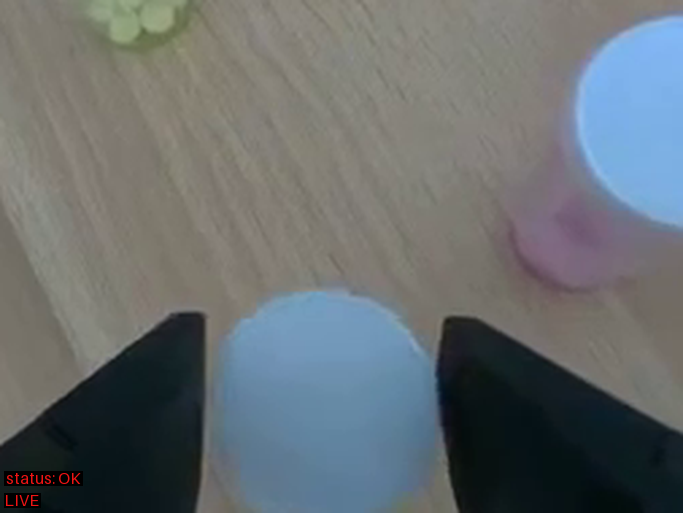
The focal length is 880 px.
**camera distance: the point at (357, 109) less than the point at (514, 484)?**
No

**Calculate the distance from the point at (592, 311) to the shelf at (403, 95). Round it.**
Just about 2 inches.

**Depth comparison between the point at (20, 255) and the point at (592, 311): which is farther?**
I think the point at (20, 255).

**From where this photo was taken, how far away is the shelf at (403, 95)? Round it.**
Close to 7 inches.

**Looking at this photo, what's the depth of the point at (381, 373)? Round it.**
Maybe 4 inches.

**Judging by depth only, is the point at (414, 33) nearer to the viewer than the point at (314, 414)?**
No

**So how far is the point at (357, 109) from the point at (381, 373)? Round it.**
3 inches

